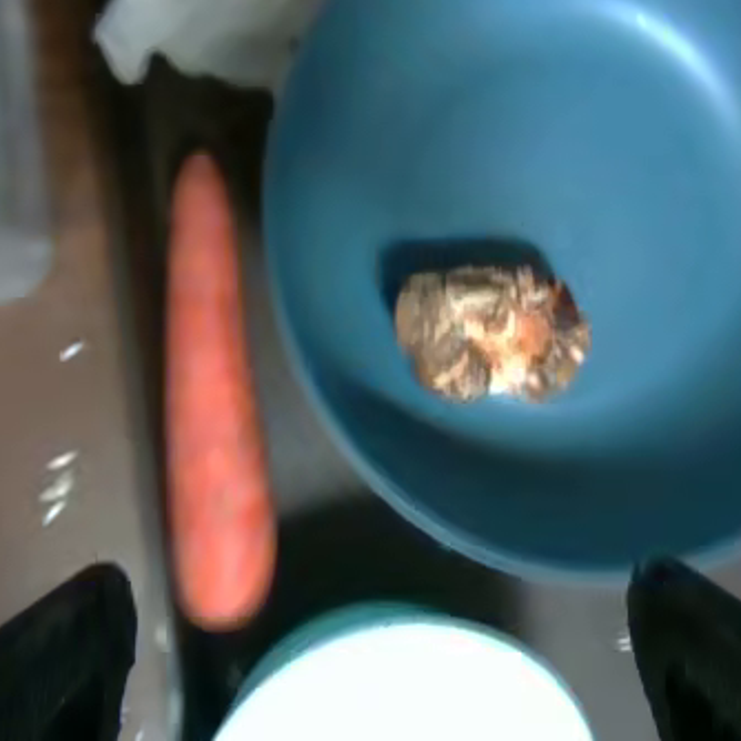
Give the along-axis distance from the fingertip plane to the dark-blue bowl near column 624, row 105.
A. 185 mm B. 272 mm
A.
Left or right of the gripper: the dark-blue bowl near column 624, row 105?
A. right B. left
A.
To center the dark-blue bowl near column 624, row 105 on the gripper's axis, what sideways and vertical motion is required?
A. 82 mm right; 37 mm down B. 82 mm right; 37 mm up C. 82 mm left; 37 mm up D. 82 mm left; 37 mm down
B.
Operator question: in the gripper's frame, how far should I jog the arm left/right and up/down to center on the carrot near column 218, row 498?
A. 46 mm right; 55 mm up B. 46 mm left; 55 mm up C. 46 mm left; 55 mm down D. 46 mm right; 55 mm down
C.
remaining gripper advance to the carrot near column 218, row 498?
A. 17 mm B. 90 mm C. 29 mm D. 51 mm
B.
